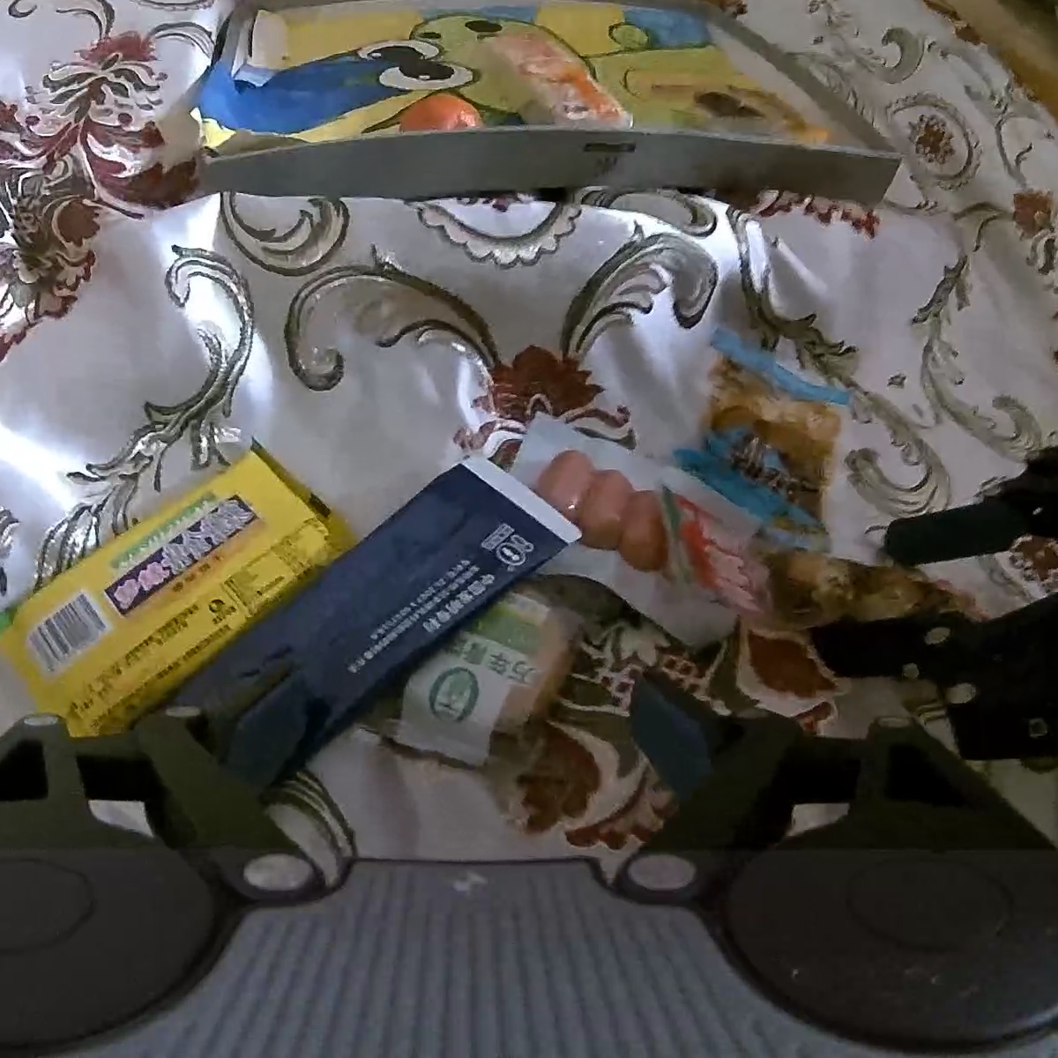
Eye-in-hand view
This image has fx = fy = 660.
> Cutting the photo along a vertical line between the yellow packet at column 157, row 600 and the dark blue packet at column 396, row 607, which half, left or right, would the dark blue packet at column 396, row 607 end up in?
right
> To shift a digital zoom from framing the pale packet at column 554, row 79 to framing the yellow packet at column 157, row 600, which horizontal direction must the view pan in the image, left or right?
left
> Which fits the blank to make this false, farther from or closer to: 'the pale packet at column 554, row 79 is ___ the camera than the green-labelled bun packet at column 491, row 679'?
closer to
